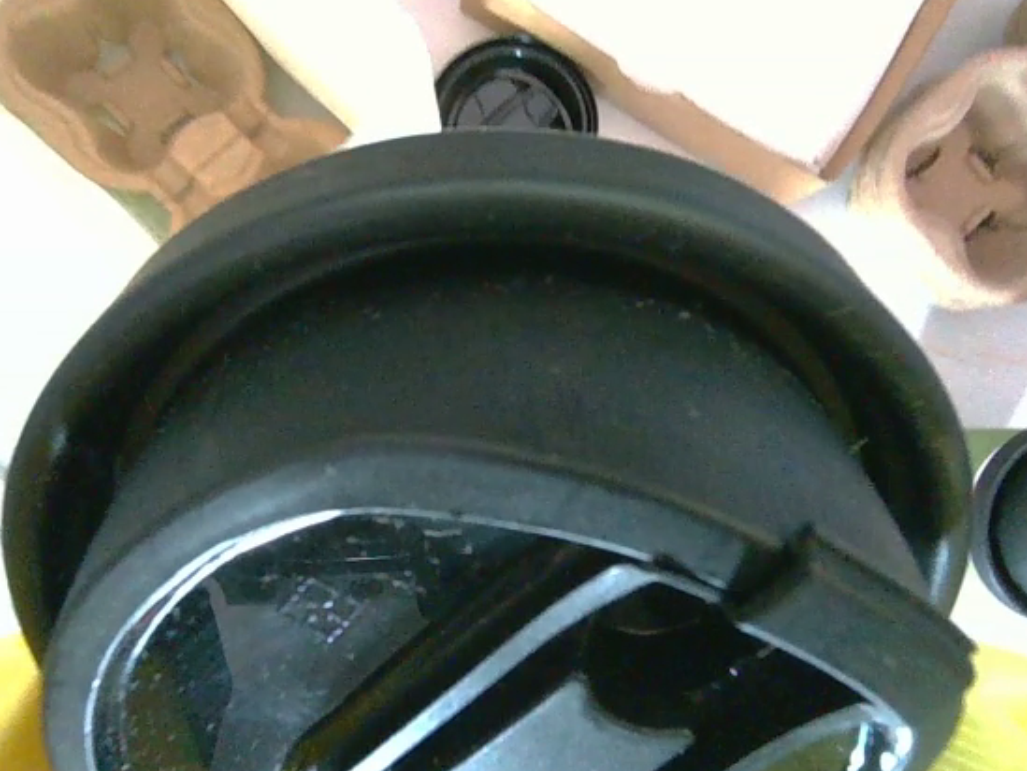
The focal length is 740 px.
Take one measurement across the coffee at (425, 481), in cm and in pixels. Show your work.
Actual size ≈ 9.4 cm
Opposite edges: (8, 481), (969, 481)
Size in the image = 969 − 8 = 961 px
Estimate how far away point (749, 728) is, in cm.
6.4
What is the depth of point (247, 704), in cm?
7.1
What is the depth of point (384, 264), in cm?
6.3
